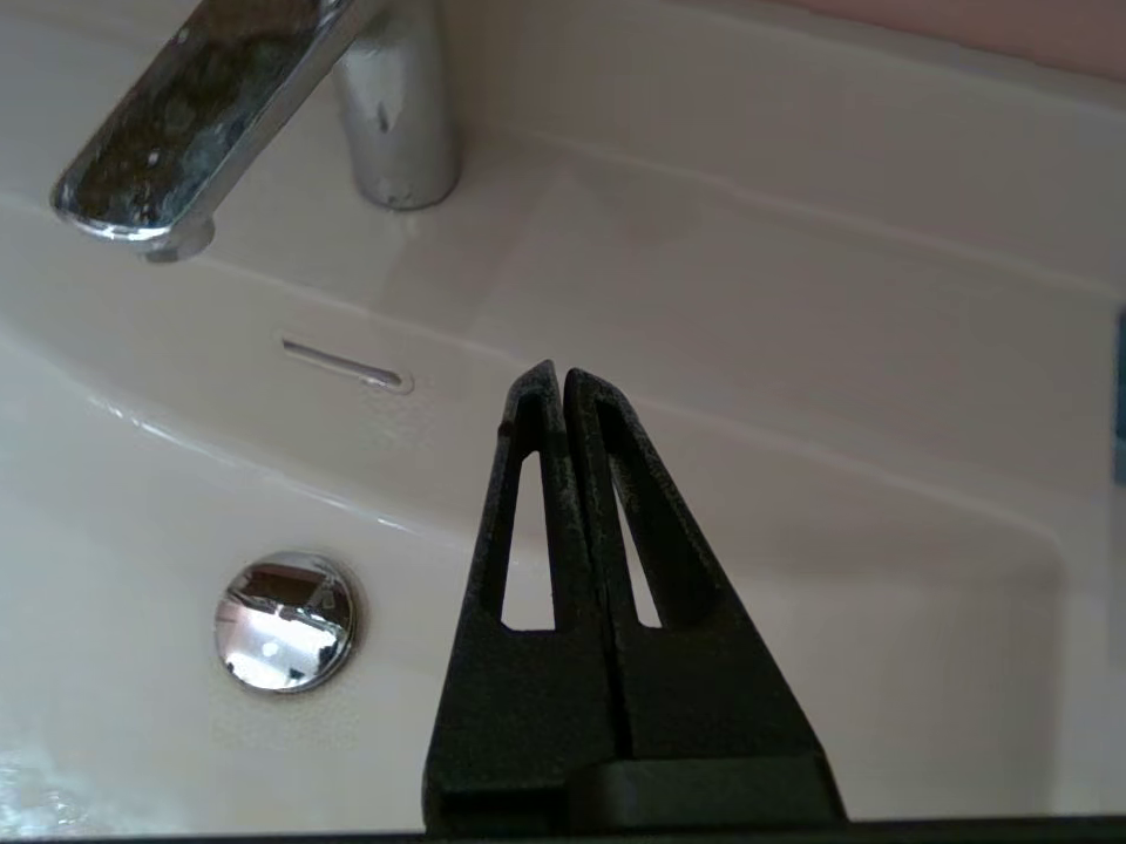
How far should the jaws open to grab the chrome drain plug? 6.8 cm.
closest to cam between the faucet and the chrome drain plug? The faucet.
